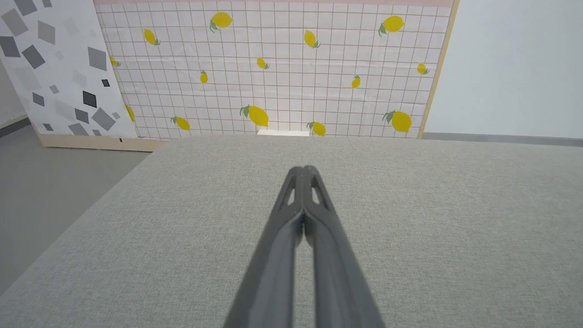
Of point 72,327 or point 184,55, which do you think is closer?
point 72,327

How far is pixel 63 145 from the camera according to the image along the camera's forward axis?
1136mm

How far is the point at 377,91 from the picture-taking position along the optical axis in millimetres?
897

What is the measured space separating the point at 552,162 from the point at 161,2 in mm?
1117

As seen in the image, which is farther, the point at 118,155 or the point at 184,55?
the point at 118,155

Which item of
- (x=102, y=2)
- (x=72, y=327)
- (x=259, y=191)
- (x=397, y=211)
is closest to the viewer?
(x=72, y=327)

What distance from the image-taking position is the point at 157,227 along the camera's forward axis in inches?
11.32

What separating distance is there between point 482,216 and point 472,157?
0.550ft

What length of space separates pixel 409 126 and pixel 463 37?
0.417 meters

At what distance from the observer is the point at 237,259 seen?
248mm

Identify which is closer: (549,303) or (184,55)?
(549,303)

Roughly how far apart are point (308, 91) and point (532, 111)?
3.507 feet

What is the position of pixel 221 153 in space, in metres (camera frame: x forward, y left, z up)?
(0.428, 0.123, 0.019)

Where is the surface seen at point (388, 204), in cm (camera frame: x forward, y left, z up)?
(30.2, -12.3, -5.0)

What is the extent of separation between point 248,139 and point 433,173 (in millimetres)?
329

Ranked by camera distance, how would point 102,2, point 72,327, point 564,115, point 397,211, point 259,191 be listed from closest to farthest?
1. point 72,327
2. point 397,211
3. point 259,191
4. point 102,2
5. point 564,115

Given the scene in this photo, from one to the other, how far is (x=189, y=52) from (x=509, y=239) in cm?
99.6

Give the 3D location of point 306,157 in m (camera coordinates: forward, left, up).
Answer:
(0.405, -0.025, 0.011)

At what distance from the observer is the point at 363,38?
80.2cm

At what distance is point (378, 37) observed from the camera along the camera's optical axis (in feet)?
2.616

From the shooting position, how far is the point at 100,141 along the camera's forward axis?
110.4 cm

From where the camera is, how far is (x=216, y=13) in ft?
2.591

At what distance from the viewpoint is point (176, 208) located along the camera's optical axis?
31.3cm
